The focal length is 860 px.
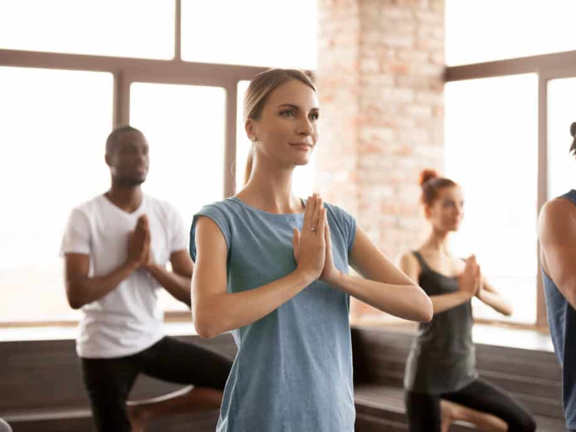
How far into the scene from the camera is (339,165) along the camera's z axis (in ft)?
19.5

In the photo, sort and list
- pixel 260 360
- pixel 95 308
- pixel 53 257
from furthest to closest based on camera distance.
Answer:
pixel 53 257
pixel 95 308
pixel 260 360

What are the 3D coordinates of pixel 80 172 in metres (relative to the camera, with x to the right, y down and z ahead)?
(-1.41, -0.29, 5.81)

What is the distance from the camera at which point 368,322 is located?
567 centimetres

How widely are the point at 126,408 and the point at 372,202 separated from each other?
3.12m

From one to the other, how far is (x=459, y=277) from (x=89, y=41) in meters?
3.49

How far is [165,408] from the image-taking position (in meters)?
3.50

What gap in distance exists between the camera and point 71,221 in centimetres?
314

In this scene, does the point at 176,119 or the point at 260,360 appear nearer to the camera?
the point at 260,360

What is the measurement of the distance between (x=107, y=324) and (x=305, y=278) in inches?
69.3

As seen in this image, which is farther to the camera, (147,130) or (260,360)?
(147,130)

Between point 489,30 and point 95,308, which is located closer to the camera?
point 95,308

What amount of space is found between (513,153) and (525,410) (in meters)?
2.75

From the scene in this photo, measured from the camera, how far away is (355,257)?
1770 millimetres

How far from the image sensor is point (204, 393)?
3.39m

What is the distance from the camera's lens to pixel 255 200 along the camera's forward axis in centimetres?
169

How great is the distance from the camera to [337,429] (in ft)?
5.29

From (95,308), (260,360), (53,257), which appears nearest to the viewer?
(260,360)

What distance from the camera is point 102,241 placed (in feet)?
10.4

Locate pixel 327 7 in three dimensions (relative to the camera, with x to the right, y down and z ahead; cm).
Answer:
(28, -147, 604)

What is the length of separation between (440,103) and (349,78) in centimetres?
70

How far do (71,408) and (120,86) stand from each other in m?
2.24

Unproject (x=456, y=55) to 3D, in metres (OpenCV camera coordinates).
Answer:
(1.21, -1.14, 6.13)
